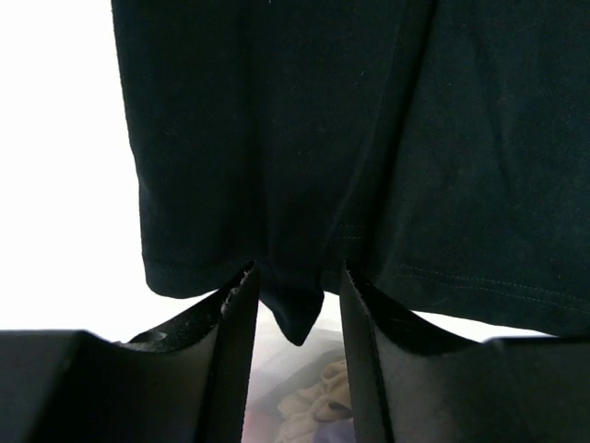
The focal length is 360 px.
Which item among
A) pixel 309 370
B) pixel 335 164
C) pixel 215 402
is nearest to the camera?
pixel 215 402

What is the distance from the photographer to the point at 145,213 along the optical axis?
0.494ft

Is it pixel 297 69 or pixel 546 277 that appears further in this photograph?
pixel 546 277

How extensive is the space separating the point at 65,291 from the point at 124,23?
169 millimetres

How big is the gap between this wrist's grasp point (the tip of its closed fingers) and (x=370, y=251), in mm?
34

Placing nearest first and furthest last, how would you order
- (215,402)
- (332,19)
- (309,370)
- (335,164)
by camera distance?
(215,402) → (332,19) → (335,164) → (309,370)

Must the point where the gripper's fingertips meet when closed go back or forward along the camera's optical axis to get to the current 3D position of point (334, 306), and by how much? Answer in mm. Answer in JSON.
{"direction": "forward", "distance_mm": 38}

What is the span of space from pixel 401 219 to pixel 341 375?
9.9 cm

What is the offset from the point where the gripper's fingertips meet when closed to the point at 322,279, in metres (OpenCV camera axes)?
(0.012, 0.007, 0.016)

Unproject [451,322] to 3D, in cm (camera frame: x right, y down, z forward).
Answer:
(7.5, 5.0, 17.9)

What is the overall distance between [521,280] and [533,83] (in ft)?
0.273

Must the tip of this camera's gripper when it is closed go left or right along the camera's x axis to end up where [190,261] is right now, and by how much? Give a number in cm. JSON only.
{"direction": "left", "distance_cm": 4.6}

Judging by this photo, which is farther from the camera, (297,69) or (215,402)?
(297,69)

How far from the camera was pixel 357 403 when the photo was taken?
97 millimetres

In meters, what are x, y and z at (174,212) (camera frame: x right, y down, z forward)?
(-0.051, -0.004, 0.146)

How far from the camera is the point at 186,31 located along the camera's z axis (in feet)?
0.382

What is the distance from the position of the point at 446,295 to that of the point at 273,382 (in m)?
0.126

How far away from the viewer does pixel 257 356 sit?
0.715 feet

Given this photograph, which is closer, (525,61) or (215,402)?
(215,402)

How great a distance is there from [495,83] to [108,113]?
0.149 m

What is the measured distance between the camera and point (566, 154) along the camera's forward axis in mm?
127

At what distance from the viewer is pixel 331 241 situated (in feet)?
0.506

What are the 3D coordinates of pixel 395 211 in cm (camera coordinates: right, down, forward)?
(3.8, -0.4, 14.5)

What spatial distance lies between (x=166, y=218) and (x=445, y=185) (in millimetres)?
112

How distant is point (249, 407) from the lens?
235 millimetres

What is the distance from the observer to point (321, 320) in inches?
7.63

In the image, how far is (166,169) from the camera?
0.450 feet
